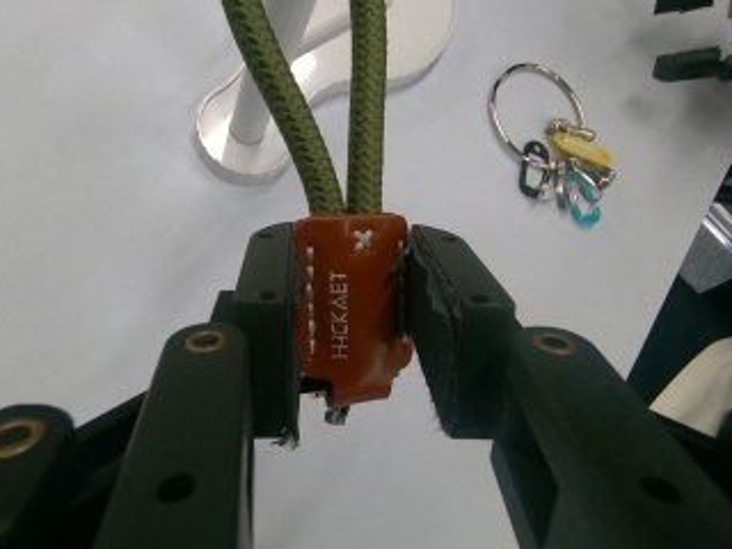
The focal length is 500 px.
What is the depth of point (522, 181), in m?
0.354
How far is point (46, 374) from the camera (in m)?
0.242
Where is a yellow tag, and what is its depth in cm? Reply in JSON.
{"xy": [577, 147], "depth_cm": 36.7}
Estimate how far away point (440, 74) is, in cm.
35.5
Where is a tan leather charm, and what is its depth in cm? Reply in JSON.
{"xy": [353, 344], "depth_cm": 9.6}
